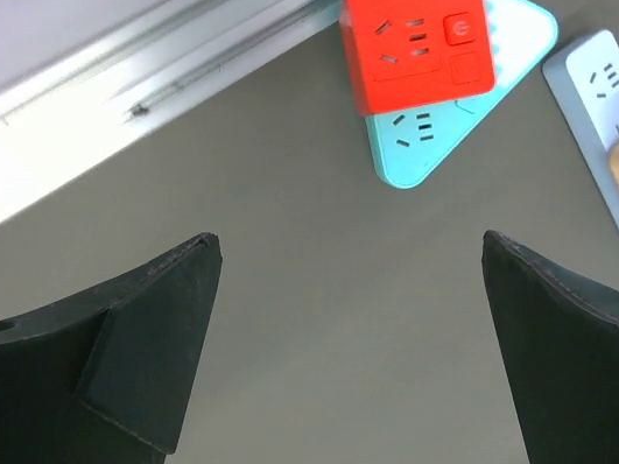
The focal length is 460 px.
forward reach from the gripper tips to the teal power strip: 15.1 cm
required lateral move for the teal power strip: right
